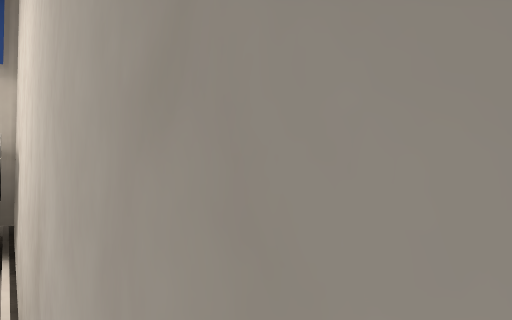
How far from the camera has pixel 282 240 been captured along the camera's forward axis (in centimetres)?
19.8

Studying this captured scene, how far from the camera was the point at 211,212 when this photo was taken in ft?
0.87

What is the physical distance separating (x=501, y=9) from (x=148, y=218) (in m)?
0.33

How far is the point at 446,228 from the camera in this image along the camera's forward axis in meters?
0.12

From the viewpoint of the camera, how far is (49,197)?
1218 mm

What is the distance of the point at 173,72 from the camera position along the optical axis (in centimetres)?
33.1

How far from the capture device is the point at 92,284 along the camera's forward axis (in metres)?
0.61

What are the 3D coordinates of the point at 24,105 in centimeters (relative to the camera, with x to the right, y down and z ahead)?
(-166.7, -39.2, 299.4)

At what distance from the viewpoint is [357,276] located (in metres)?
0.16

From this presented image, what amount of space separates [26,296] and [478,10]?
2.64m

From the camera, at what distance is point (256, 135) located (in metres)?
0.22

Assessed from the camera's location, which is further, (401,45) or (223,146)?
(223,146)

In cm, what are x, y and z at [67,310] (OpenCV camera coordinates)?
(-38.1, 30.4, 84.1)

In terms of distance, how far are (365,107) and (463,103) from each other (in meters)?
0.04

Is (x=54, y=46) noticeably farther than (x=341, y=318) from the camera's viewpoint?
Yes

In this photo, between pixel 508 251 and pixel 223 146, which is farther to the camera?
pixel 223 146

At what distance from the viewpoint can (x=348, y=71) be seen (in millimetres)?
162

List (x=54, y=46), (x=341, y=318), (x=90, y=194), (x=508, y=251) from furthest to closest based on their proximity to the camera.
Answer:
(x=54, y=46) → (x=90, y=194) → (x=341, y=318) → (x=508, y=251)

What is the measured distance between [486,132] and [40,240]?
162.9cm

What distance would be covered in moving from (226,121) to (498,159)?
163mm

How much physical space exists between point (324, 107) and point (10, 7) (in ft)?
19.50

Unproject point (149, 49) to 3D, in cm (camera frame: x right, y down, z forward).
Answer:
(-9.9, -10.3, 38.8)

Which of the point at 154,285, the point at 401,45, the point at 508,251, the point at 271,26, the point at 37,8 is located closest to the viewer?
the point at 508,251
